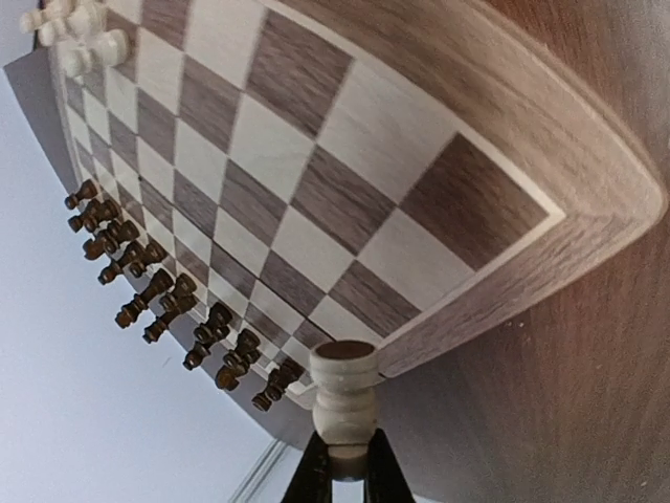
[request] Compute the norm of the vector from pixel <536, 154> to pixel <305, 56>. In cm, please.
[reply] 6.3
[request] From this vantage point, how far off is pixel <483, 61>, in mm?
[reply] 63
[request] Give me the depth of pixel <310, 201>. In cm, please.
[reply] 11.7
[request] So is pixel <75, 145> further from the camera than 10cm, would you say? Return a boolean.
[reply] True
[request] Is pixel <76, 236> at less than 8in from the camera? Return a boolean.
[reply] False
